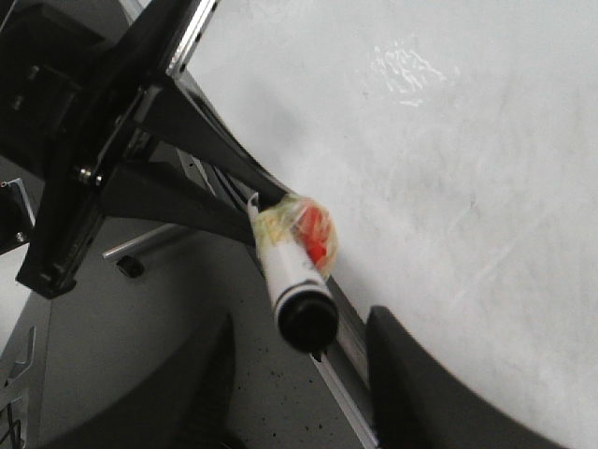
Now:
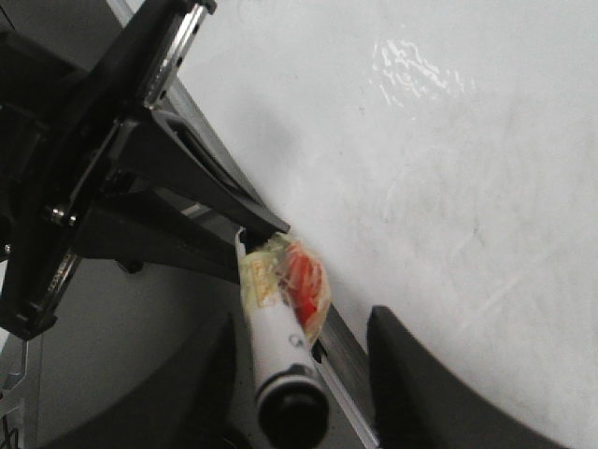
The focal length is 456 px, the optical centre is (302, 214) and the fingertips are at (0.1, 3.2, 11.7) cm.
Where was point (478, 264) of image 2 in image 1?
[475, 235]
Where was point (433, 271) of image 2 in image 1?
[431, 244]
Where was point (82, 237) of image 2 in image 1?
[108, 195]
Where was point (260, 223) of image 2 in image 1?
[271, 186]
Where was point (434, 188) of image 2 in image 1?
[433, 166]
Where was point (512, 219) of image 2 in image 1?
[506, 190]
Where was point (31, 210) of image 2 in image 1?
[61, 170]
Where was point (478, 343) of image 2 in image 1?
[474, 311]
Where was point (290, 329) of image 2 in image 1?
[303, 259]
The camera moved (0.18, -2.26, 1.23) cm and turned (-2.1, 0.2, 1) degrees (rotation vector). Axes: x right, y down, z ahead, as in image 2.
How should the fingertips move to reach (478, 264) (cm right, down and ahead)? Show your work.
In image 1: (475, 235)
Lens distortion: small
With the camera's turn undone = (475, 235) rotated by (2.1, -0.2, -1) degrees = (473, 215)
Parallax in y = 215 - 264 = -49 px
Pixels from centre = 215 - 214 = 1 px
Depth = (focal length * move down - pixels from centre * move ahead) / parallax = (456 * (-2.26) - 1 * 1.23) / (-49) = (-1030.56 - 1.23) / (-49) = -1031.79 / (-49) = 21.1 cm
Right of the camera = (x - centre x) * depth / focal length = (478 - 302) * 21.1 / 456 = 8.1 cm
Down from the camera = (y - centre y) * depth / focal length = (264 - 214) * 21.1 / 456 = 2.3 cm
Offset = (right, down, depth) - fingertips = (8.1, 2.3, 21.1) - (0.1, 3.2, 11.7) = (8.0, -0.9, 9.4) cm
If I closed now, would that point be between the fingertips? no
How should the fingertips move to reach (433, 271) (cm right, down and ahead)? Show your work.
In image 1: (431, 244)
Lens distortion: small
With the camera's turn undone = (431, 244) rotated by (2.1, -0.2, -1) degrees = (429, 225)
Parallax in y = 225 - 271 = -46 px
Pixels from centre = 225 - 214 = 11 px
Depth = (focal length * move down - pixels from centre * move ahead) / parallax = (456 * (-2.26) - 11 * 1.23) / (-46) = (-1030.56 - 13.53) / (-46) = -1044.09 / (-46) = 22.7 cm
Right of the camera = (x - centre x) * depth / focal length = (433 - 302) * 22.7 / 456 = 6.5 cm
Down from the camera = (y - centre y) * depth / focal length = (271 - 214) * 22.7 / 456 = 2.8 cm
Offset = (right, down, depth) - fingertips = (6.5, 2.8, 22.7) - (0.1, 3.2, 11.7) = (6.4, -0.4, 11.0) cm
If I closed now, would that point be between the fingertips? no
